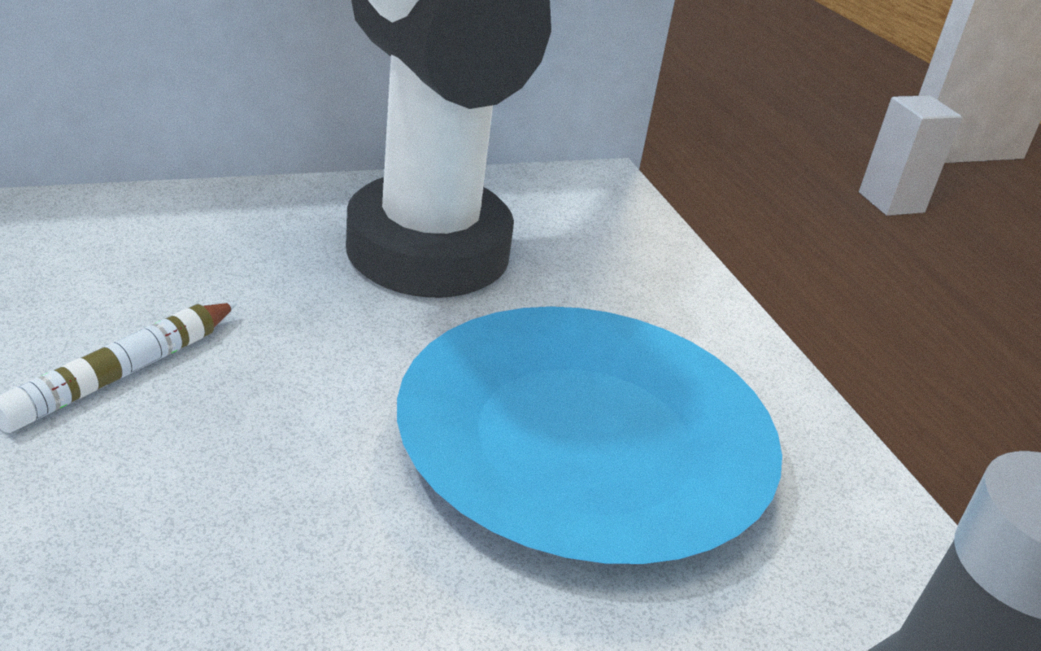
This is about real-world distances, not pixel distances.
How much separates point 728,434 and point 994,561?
356 mm

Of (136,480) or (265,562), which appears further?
(136,480)

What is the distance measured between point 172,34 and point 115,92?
5.3 cm

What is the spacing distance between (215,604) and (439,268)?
25.5 cm

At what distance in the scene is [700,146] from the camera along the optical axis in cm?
288.1

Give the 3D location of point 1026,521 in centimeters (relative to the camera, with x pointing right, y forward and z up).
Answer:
(9.6, 20.0, -3.7)

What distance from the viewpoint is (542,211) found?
0.757 m

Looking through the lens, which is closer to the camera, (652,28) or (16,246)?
(16,246)

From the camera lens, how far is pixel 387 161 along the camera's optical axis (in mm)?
639

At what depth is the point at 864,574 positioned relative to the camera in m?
0.504

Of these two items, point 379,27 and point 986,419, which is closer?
point 379,27

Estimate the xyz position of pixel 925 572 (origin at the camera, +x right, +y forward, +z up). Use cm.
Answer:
(19.6, 51.0, -11.9)

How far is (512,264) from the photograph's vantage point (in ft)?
2.273

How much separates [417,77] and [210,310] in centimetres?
17.3

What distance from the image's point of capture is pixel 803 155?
291.9cm

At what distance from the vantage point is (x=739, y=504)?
51.1 centimetres

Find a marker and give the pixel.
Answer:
(107, 364)

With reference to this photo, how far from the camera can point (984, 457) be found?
75.78 inches
